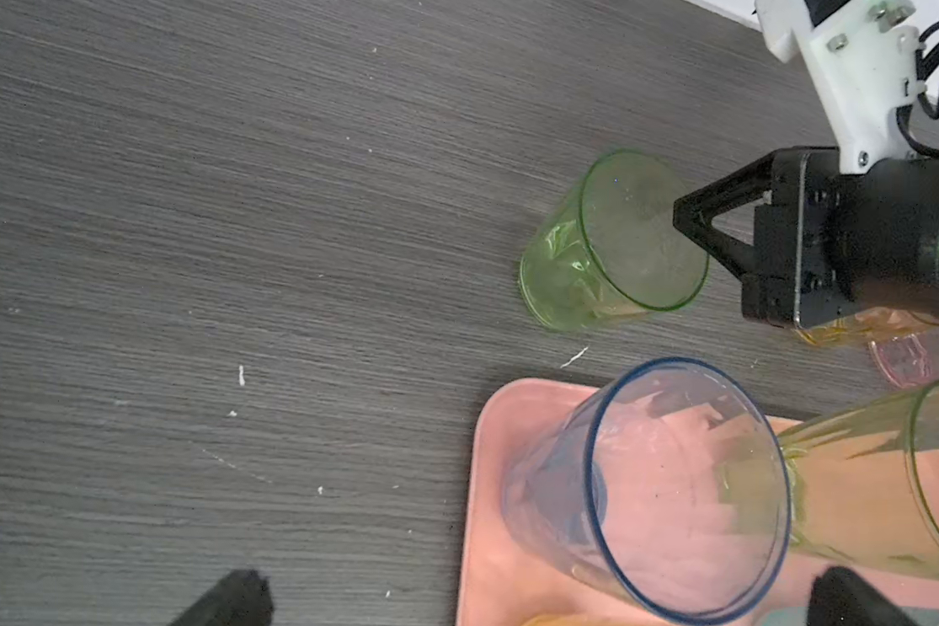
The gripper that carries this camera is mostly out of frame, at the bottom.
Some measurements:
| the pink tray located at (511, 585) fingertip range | 0.226 m |
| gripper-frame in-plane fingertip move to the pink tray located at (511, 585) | left 0.010 m, down 0.179 m |
